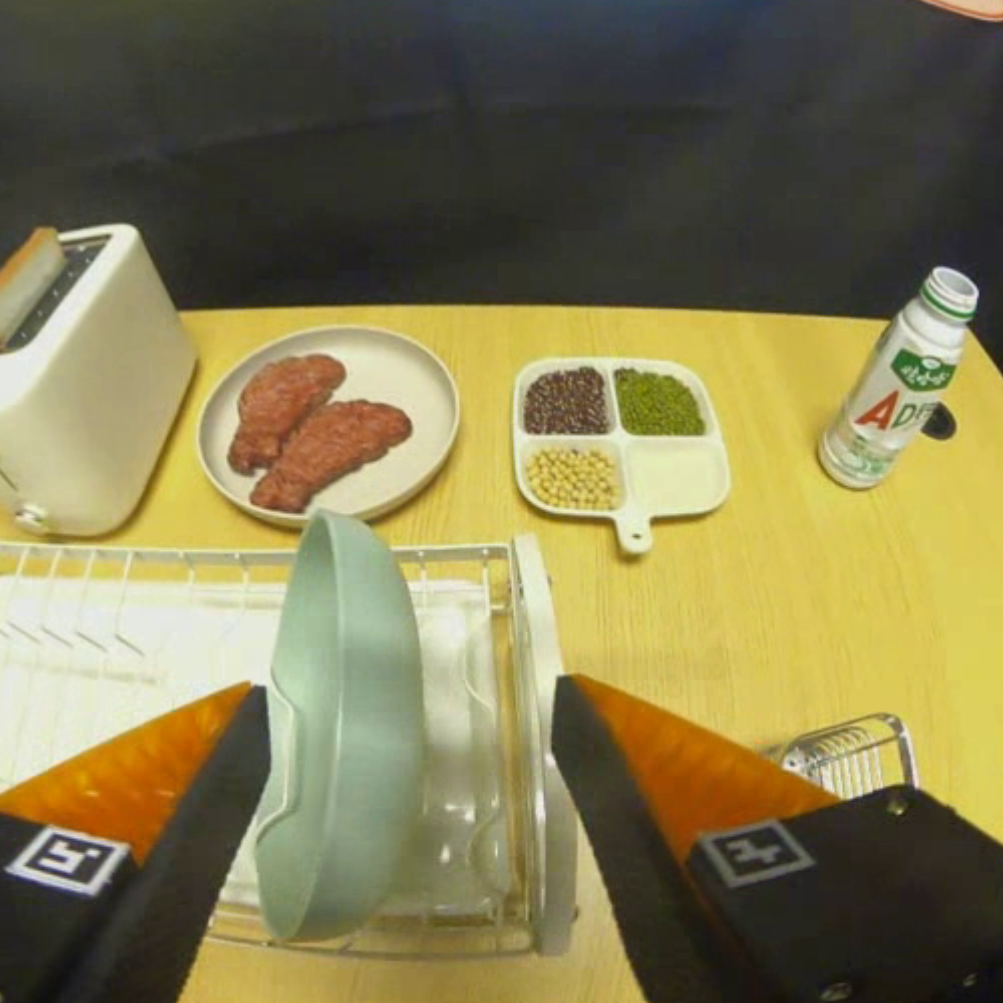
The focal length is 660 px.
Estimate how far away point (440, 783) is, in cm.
29.9
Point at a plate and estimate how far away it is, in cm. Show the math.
Position in the image: (396, 374)
Edges: (197, 436), (459, 413)
Apparent size = sqrt((459 - 197)**2 + (436 - 413)**2) = 263 px
Actual size ~ 20.2 cm
Depth = focal length * actual size / apparent size = 660 * 20.2 / 263 = 50.7 cm
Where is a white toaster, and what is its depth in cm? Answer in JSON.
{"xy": [49, 410], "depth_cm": 35.6}
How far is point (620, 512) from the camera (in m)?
0.41
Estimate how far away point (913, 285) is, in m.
0.61
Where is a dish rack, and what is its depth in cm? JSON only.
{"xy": [57, 640], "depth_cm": 36.4}
